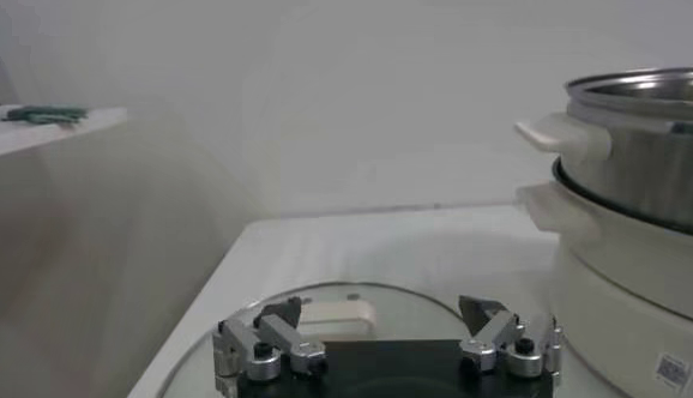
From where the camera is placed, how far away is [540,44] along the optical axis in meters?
0.575

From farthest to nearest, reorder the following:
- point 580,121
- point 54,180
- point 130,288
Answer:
point 130,288
point 54,180
point 580,121

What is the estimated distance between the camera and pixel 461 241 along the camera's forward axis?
21.64 inches

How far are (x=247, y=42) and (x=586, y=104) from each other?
47.8cm

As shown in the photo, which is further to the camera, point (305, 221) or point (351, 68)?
point (305, 221)

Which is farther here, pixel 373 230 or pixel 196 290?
pixel 196 290

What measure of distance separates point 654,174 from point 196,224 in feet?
2.145

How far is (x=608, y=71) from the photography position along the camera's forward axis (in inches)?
22.97

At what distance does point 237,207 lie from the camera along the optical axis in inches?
26.99

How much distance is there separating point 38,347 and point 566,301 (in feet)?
3.170

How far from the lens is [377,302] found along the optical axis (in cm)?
41.8

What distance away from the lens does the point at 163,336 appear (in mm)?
786

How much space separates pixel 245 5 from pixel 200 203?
0.322m

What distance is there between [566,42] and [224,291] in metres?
0.591

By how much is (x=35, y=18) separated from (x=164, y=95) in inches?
7.87

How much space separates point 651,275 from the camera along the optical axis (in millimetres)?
237

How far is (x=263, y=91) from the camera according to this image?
2.022ft

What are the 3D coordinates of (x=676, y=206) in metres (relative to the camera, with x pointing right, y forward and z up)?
(0.188, 0.215, -0.004)

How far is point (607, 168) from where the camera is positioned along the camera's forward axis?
0.254 meters

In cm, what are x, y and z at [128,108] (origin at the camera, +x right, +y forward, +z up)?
(-34.1, 63.2, 14.2)

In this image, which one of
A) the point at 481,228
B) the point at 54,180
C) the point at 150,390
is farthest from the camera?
the point at 54,180

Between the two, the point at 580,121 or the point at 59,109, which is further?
the point at 59,109

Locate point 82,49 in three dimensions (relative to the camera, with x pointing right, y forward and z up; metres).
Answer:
(-0.395, 0.605, 0.222)
